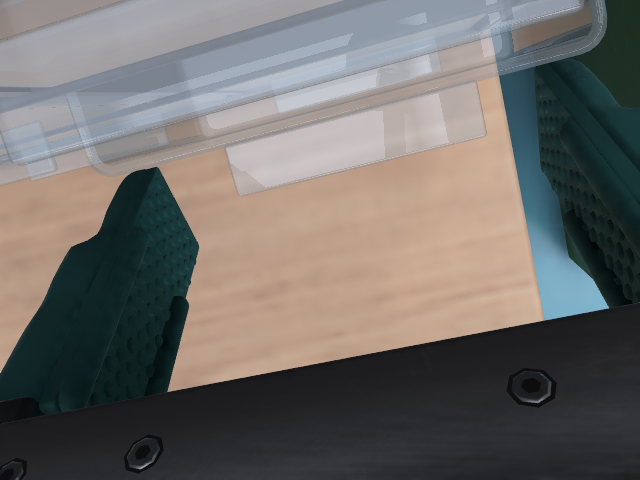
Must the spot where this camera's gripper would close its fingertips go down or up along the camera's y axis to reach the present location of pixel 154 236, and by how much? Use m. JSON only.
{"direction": "down", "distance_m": 0.018}

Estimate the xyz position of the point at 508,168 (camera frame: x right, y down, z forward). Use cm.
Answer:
(10.2, -3.9, 31.6)

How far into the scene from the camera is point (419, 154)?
0.32 meters

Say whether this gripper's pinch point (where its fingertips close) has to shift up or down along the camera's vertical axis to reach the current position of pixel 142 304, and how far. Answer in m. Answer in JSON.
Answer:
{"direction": "down", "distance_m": 0.033}

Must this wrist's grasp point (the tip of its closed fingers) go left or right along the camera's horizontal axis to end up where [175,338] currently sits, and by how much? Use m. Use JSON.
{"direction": "left", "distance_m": 0.041}

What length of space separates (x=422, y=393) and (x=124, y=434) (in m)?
0.04

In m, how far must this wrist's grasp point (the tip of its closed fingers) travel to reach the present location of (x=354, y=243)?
0.19

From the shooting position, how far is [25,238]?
360 mm

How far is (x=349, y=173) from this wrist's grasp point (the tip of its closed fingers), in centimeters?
17.6

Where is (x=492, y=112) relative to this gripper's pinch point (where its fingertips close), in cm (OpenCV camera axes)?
(8.4, -4.8, 15.8)

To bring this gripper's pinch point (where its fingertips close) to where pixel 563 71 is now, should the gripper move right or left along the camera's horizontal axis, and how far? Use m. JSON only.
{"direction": "right", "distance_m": 0.046}

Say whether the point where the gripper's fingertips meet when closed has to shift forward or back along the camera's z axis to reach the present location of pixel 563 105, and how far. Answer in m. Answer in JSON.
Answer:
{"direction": "back", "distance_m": 0.033}

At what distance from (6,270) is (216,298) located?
0.14m

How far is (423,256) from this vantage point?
13.13 inches

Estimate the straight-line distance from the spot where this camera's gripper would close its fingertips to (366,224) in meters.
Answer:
0.18

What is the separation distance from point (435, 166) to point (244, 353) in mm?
161

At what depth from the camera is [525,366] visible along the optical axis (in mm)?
61

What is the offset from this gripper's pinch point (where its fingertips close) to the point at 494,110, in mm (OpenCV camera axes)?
(85, -49, 158)

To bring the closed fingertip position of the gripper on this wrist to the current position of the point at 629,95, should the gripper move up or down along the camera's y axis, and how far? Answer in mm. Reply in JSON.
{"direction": "up", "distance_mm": 118}

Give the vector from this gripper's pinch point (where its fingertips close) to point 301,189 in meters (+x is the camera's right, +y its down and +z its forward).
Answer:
(-0.018, -0.009, 0.180)
